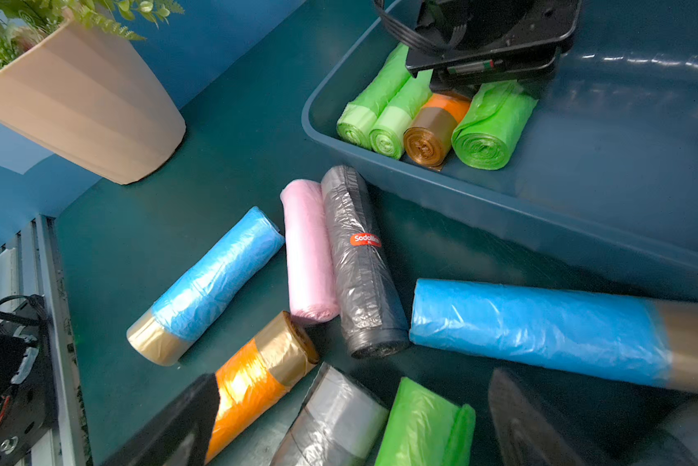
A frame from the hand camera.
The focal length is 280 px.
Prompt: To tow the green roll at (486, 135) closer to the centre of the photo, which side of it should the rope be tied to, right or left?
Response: Left.

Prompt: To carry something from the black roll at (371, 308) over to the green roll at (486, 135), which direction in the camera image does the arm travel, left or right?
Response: Right.

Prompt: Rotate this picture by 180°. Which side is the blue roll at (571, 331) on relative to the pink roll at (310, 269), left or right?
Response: Left.

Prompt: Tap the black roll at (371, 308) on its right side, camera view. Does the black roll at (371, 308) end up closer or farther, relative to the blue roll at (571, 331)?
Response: Farther.

